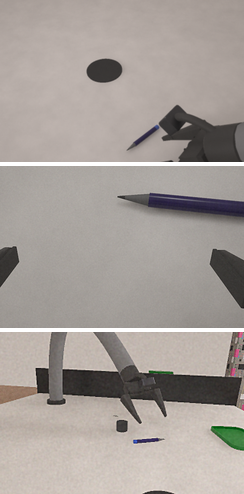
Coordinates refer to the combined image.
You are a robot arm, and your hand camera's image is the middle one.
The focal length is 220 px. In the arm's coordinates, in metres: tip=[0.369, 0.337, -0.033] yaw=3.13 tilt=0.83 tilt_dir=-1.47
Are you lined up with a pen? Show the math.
Pen: pixel (199, 204)
Going straight down, the gripper lands at: (122, 275)
Gap right in the image: about 0.052 m
Gap up in the image: about 0.045 m
Image right, in the arm's axes = (cos(yaw), sin(yaw)) = (cos(3.13), sin(3.13)) = (-1.000, 0.012)
Image up, in the arm's axes = (-sin(yaw), cos(yaw)) = (-0.012, -1.000)
Move = gap right * image right + gap up * image up = 0.052 * (-1.000, 0.012) + 0.045 * (-0.012, -1.000) = (-0.053, -0.044) m
Goal = tip + move = (0.369, 0.337) + (-0.053, -0.044) = (0.316, 0.293) m
Length of the move = sqrt((-0.053)^2 + (-0.044)^2) = 0.069 m
Lined up (within 0.02 m)? 0.069 >= 0.02, so no
